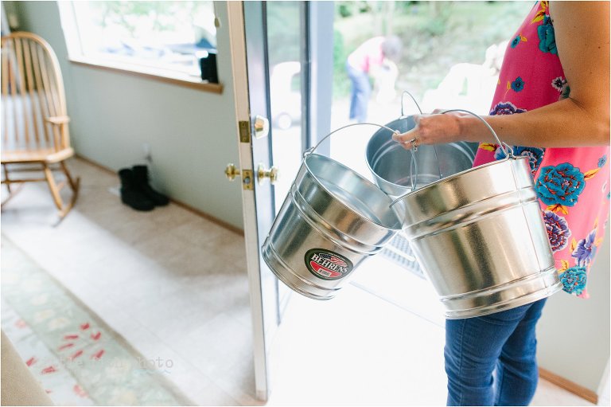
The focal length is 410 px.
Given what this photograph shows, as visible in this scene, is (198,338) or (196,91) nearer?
(198,338)

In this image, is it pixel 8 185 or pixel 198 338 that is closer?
pixel 198 338

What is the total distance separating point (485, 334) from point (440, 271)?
0.21 meters

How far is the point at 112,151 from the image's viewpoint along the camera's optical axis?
2795 millimetres

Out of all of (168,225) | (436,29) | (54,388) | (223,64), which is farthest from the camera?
(436,29)

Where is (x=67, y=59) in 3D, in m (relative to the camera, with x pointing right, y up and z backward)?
(-1.60, 0.97, -2.75)

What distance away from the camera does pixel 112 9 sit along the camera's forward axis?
2.57 metres

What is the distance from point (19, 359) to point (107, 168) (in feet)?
7.87

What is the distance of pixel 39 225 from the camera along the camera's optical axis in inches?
89.3

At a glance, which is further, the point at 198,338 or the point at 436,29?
the point at 436,29

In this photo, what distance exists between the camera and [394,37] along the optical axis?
4.32 meters

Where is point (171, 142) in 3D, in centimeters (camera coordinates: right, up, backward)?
(-74, 34, -228)

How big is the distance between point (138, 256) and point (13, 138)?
1.25m

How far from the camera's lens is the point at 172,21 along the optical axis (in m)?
2.28

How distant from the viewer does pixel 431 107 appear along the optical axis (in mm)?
3314

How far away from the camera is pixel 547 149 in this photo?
2.25ft

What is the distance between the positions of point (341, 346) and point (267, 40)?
1.05m

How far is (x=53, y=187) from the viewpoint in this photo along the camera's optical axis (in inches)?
91.5

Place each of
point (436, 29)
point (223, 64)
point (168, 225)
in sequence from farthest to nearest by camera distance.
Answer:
point (436, 29) > point (168, 225) > point (223, 64)

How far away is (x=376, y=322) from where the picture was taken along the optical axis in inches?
62.8

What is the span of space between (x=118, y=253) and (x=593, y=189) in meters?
1.95

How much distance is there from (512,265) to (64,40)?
9.90ft

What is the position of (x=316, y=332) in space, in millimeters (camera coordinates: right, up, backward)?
(40, -485, -1544)
